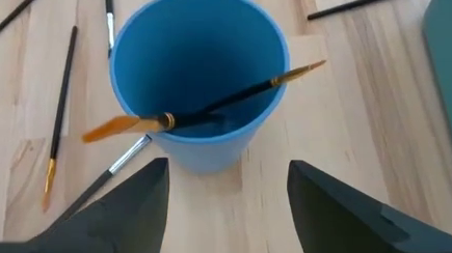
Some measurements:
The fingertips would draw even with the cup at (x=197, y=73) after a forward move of 13.1 cm.
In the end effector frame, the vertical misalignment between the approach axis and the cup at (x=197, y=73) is 0.9 cm up.
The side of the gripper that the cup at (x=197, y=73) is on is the left.
